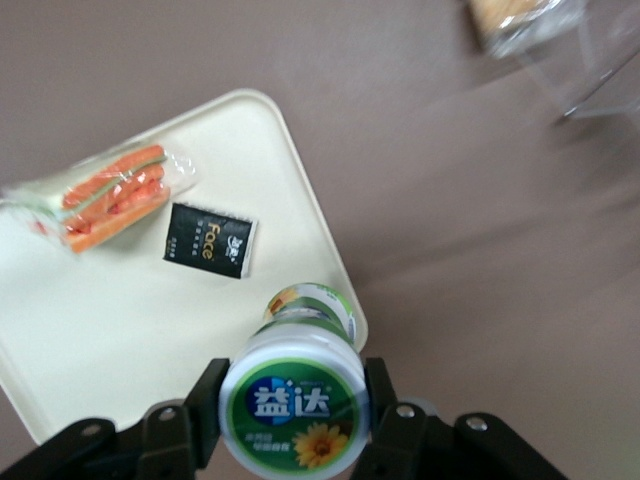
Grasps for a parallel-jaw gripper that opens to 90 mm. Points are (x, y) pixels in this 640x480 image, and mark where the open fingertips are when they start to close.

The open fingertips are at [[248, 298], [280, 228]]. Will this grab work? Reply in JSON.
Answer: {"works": false, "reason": "slips"}

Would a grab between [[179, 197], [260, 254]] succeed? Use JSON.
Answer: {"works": true}

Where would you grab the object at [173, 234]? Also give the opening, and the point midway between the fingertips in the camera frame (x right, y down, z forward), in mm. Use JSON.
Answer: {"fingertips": [[208, 275], [223, 198]], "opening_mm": 74, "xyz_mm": [-101, -3, 357]}

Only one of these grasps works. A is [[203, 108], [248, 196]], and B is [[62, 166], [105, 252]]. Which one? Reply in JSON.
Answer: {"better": "B", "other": "misses"}

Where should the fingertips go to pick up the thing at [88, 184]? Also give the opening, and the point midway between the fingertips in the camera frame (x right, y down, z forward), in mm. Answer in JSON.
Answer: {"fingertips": [[64, 163], [116, 248]], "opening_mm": 78, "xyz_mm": [-190, -28, 312]}

